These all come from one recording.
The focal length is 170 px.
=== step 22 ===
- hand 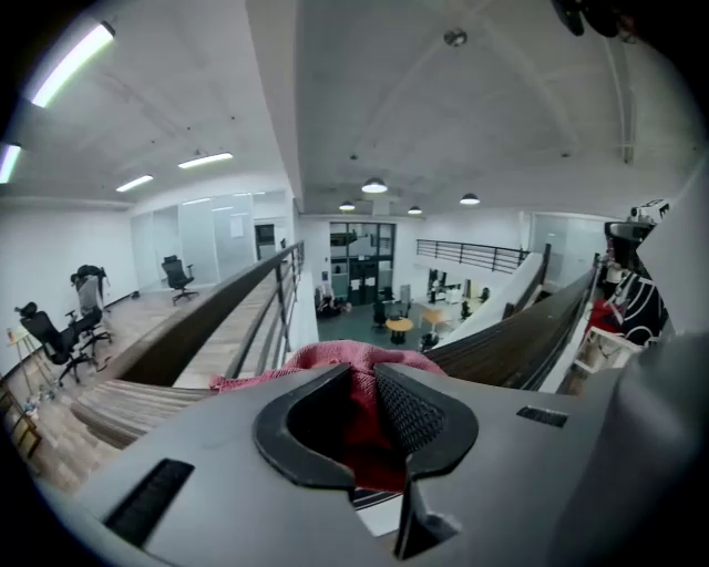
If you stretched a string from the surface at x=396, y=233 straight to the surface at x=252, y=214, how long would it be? about 7.00 metres
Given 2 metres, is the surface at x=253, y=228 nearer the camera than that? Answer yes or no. no
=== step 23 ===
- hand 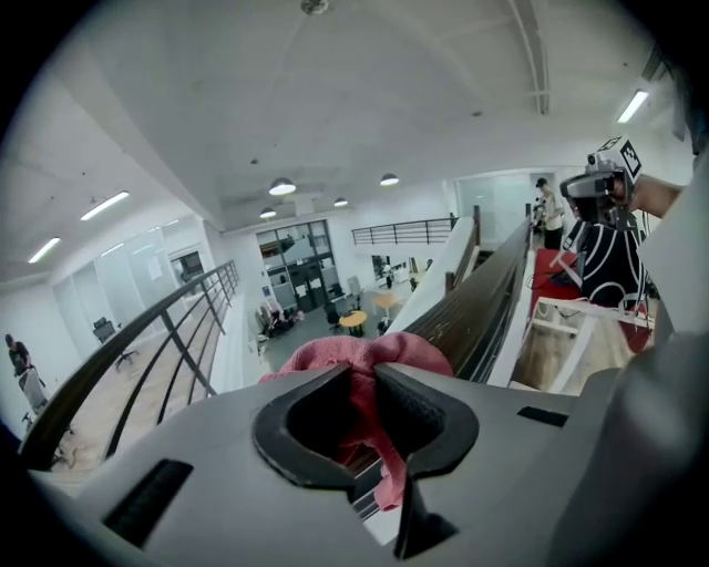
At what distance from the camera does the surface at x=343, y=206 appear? about 8.72 metres
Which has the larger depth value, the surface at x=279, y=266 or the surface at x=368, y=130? the surface at x=279, y=266
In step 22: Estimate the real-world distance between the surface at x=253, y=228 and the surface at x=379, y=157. about 4.09 metres
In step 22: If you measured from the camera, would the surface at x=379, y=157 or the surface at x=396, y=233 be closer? the surface at x=379, y=157
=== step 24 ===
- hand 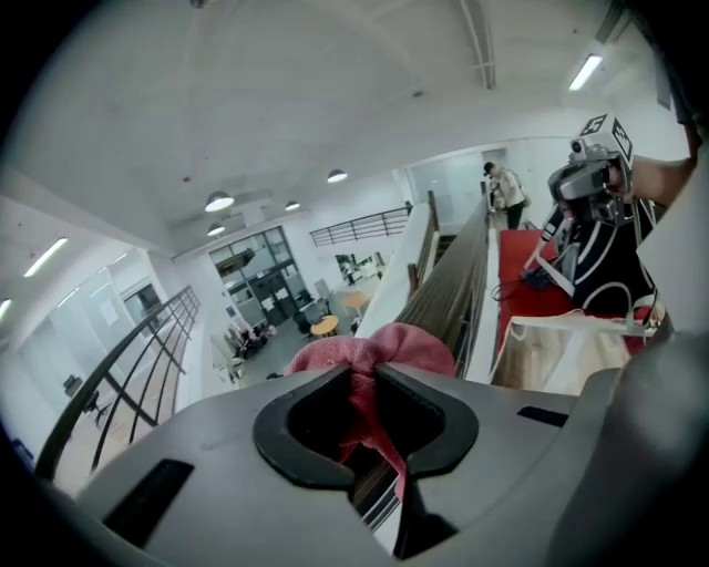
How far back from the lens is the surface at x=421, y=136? about 3.33 metres
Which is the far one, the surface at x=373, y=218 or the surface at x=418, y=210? the surface at x=373, y=218
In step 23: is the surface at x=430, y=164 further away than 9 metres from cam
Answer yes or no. no
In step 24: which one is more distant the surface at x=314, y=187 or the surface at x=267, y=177 the surface at x=314, y=187
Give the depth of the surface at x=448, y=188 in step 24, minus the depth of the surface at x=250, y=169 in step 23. 1.40 metres
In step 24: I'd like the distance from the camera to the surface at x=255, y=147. about 3.02 metres
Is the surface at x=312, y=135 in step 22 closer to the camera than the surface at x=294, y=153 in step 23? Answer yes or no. yes
